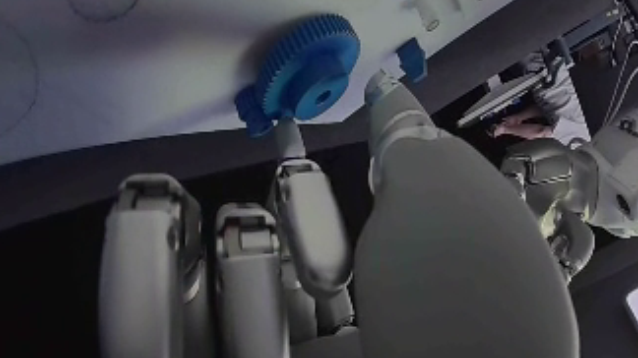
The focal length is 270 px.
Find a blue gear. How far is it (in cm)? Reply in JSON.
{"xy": [304, 75], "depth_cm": 12.7}
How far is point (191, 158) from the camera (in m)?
0.219
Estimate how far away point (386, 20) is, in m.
0.153
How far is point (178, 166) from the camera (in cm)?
21.3
